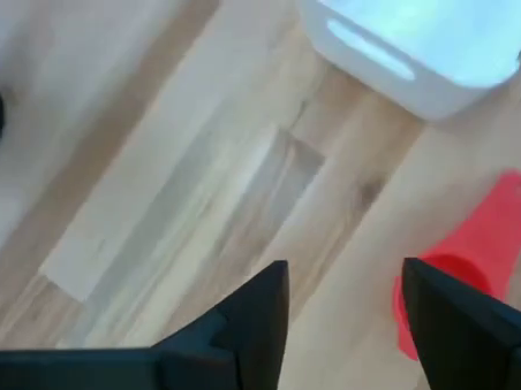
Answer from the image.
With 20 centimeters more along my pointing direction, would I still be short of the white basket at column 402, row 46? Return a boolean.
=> False
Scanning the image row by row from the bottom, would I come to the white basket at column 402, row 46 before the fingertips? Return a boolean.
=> False.
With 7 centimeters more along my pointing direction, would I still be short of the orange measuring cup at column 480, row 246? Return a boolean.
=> True
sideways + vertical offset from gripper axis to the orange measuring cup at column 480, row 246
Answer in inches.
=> You'd move 4.0 inches right and 1.9 inches down.
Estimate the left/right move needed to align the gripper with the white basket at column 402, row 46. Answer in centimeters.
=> Estimate: 3.7 centimeters right.
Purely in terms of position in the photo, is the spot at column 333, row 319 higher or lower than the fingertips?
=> In the photo, the spot at column 333, row 319 appears lower than the fingertips.
